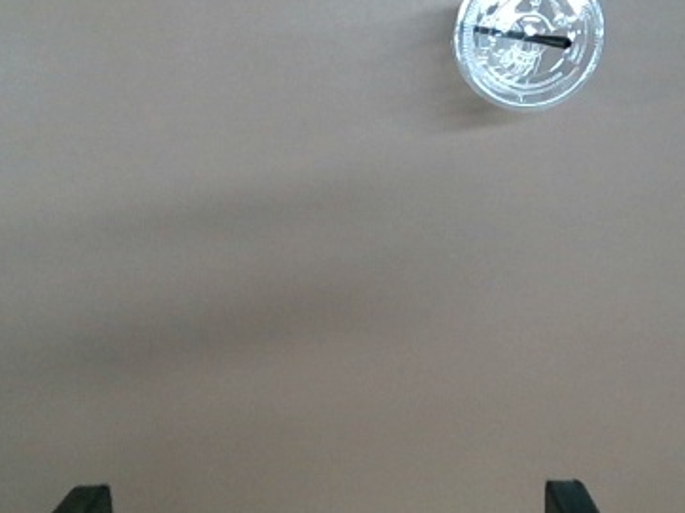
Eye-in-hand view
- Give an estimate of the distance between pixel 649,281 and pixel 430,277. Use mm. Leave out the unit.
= 200
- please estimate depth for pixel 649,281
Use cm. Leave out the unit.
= 65
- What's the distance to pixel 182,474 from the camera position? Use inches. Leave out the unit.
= 29
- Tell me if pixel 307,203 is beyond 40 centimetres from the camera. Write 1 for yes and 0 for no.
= 1
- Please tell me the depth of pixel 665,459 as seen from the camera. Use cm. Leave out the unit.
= 70
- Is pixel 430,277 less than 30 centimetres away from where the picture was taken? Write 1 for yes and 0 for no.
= 0
